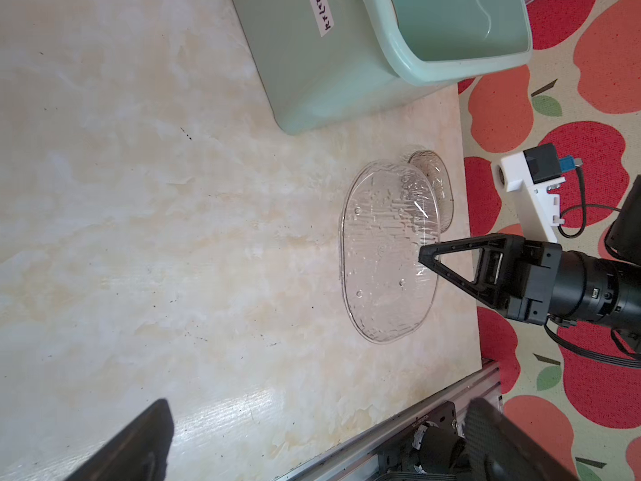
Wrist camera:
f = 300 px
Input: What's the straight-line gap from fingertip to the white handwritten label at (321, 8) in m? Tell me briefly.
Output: It's 0.291 m.
